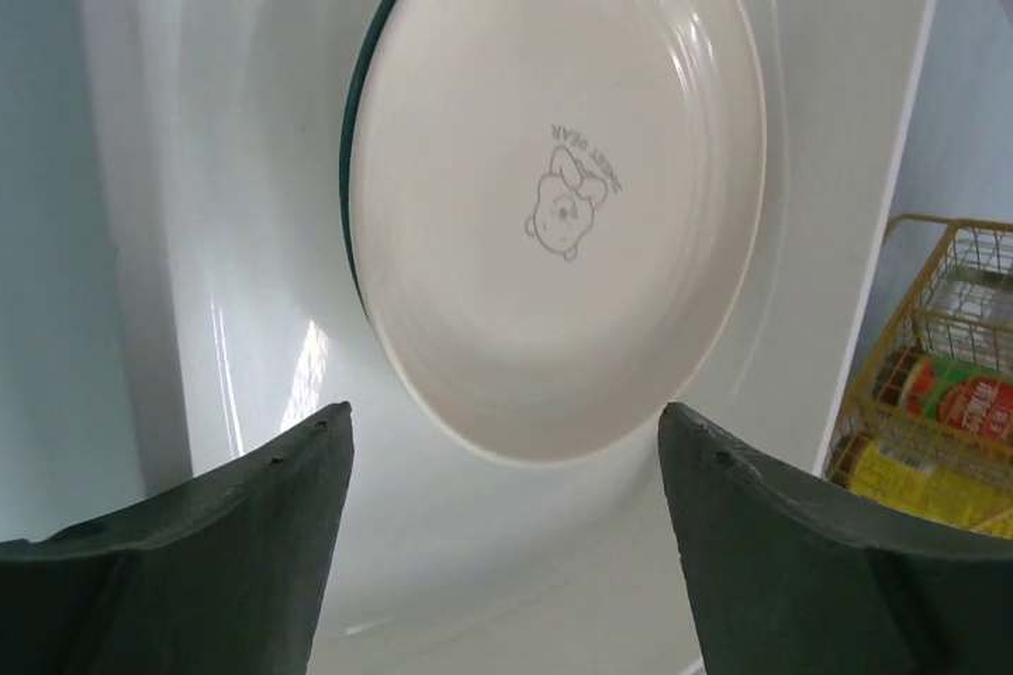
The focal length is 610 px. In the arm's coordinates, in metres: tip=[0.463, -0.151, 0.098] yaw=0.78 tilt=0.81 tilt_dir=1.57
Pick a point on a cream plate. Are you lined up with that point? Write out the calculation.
Cream plate: pixel (555, 158)
Spot straight below the gripper: (392, 346)
Offset right in the image ~ 0.082 m
Offset up in the image ~ 0.056 m
Image right, in the arm's axes = (cos(yaw), sin(yaw)) = (cos(0.78), sin(0.78)) = (0.711, 0.703)
Image up, in the arm's axes = (-sin(yaw), cos(yaw)) = (-0.703, 0.711)
Move = offset right * image right + offset up * image up = 0.082 * (0.711, 0.703) + 0.056 * (-0.703, 0.711) = (0.019, 0.097) m
New position = tip + move = (0.463, -0.151) + (0.019, 0.097) = (0.482, -0.054) m
Distance to move = sqrt(0.019**2 + 0.097**2) = 0.099 m
Lined up (within 0.02 m)? 0.099 >= 0.02, so no
